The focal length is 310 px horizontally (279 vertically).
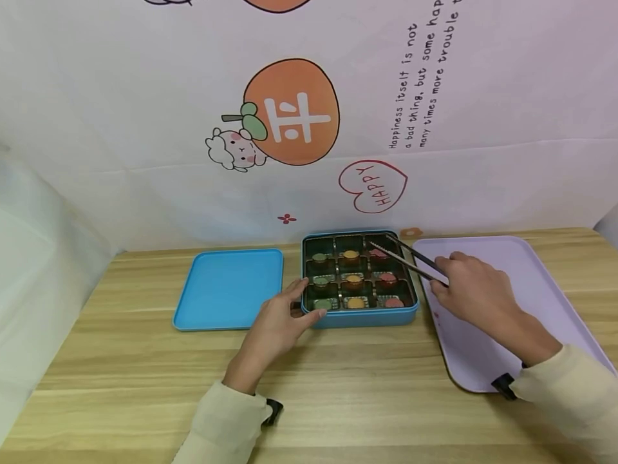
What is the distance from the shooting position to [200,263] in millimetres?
611

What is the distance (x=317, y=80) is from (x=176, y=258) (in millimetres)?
475

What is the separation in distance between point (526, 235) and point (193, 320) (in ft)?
2.177

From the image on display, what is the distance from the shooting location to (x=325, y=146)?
0.439 meters

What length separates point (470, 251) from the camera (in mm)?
543

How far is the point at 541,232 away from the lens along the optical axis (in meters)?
0.626

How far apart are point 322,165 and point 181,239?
0.356 metres

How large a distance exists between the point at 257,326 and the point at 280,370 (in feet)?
0.395

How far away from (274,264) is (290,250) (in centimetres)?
7.1

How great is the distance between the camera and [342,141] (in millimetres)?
433

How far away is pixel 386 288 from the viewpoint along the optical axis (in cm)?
54.9

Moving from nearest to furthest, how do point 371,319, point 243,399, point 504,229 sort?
point 243,399 → point 371,319 → point 504,229

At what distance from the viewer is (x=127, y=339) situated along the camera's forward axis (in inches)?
20.28

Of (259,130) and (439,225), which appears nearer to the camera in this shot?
(259,130)

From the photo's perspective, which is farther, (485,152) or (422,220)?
(422,220)

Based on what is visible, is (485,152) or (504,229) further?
(504,229)

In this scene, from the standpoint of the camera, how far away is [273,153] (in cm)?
44.9

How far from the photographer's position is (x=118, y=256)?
66.8 centimetres

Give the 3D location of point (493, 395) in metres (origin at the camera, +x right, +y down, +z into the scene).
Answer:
(0.251, 0.246, 0.417)

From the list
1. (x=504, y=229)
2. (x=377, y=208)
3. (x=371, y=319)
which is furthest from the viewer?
(x=504, y=229)

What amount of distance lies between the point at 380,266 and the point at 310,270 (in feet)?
0.424

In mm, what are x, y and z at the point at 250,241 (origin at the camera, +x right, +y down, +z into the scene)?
(-124, 23, 646)

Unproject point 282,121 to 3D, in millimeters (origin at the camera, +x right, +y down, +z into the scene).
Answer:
(-36, -162, 405)
